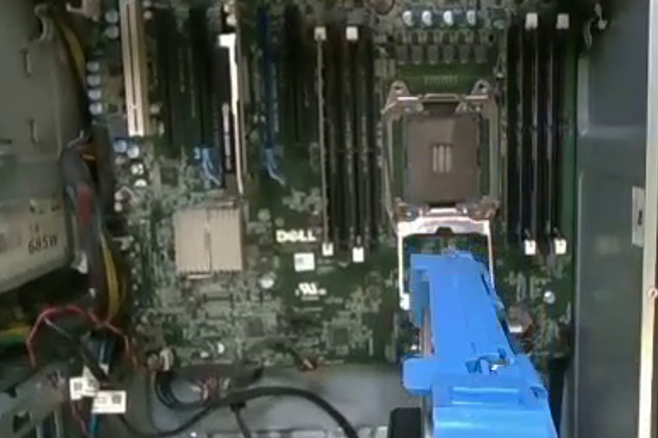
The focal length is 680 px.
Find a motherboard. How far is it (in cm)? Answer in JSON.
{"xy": [331, 152], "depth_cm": 45.3}
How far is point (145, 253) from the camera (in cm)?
45.9
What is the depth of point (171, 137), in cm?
44.7
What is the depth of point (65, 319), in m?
0.40
